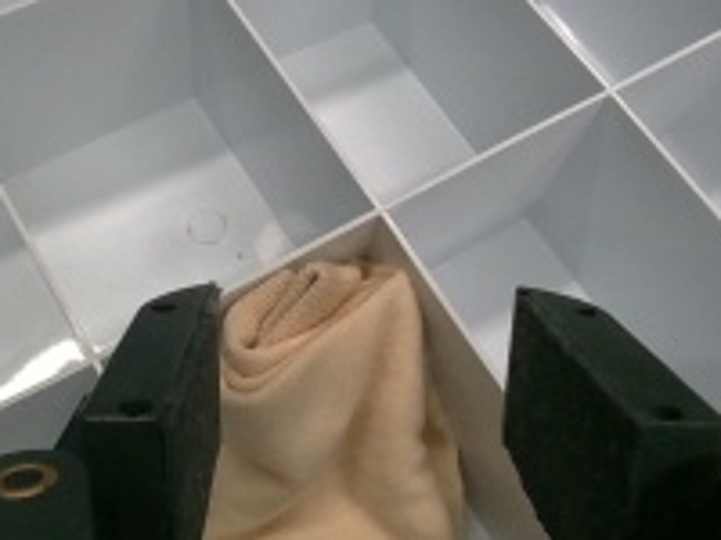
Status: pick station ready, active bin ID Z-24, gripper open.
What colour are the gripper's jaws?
Black
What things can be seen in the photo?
A divided tray, a rolled piece of fabric in one compartment, and two gripper jaws.
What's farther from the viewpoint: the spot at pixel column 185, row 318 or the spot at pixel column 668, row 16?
Seen from the camera, of the spot at pixel column 185, row 318 and the spot at pixel column 668, row 16 the further one is the spot at pixel column 668, row 16.
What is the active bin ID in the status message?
Z-24
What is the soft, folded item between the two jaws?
A rolled cloth
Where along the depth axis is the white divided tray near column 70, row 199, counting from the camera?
From where the picture was taken, the white divided tray near column 70, row 199 is about 0.206 meters away.
